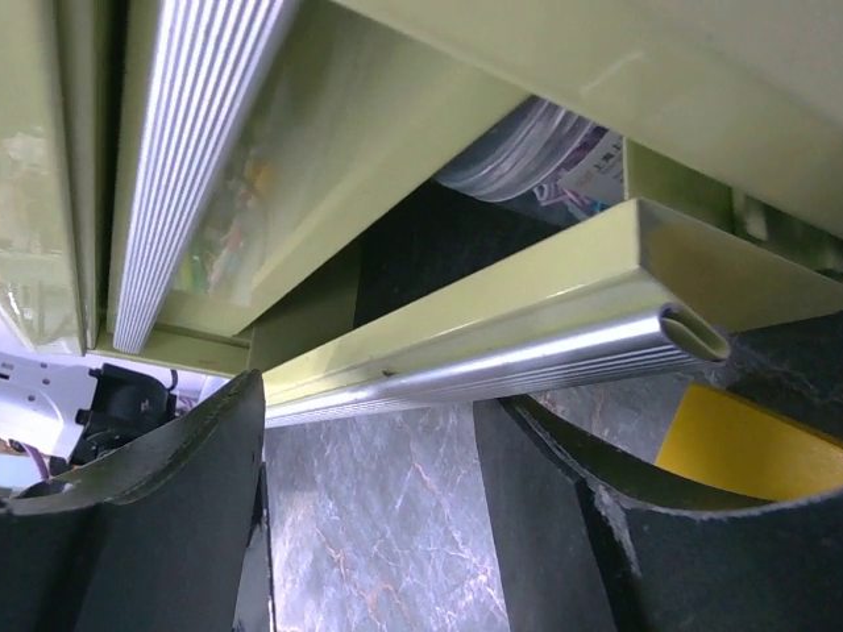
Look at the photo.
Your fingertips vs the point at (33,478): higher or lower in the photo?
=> higher
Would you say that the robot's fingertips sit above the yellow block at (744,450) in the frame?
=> yes
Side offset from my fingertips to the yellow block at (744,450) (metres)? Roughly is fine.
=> 0.08 m to the right
